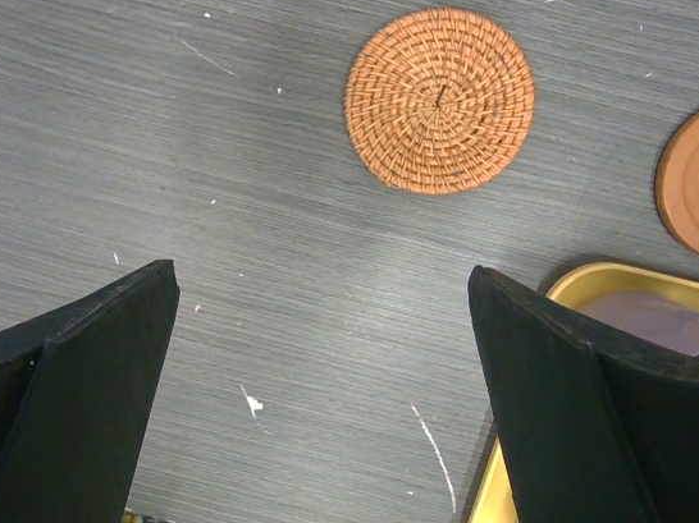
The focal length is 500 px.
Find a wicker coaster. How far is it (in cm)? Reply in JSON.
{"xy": [441, 85], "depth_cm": 26.3}
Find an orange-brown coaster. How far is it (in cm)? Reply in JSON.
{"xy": [697, 171], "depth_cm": 26.2}
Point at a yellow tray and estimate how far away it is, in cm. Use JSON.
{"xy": [592, 280], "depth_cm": 27.2}
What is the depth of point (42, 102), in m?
0.28
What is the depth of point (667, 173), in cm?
26.3
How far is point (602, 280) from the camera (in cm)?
27.2
